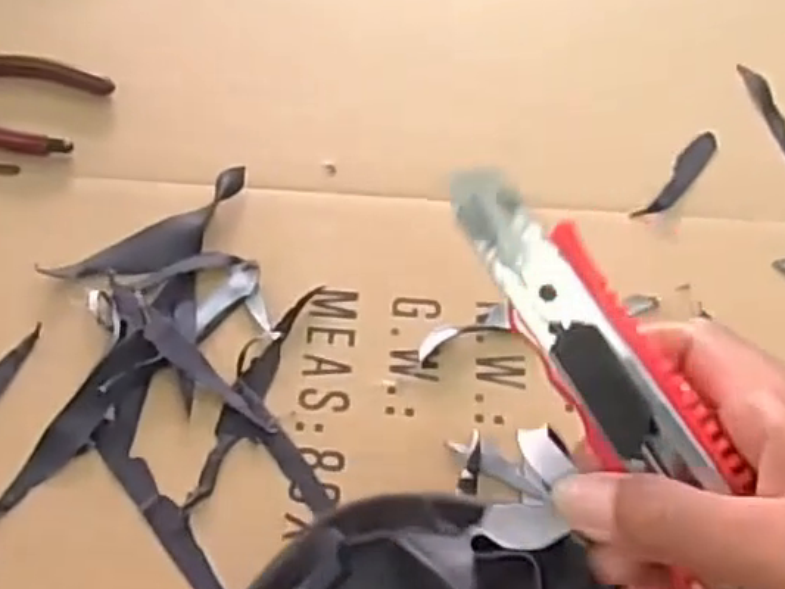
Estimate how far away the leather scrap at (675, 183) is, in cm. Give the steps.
Edge pixels: (711, 131), (643, 218)
Real size ≈ 4.8 cm
Size in the image = sqrt((711 - 643)^2 + (218 - 131)^2) = 110 px
Focal length ≈ 880 px
Depth = focal length * real size / size in the image = 880 * 4.8 / 110 = 38.4 cm
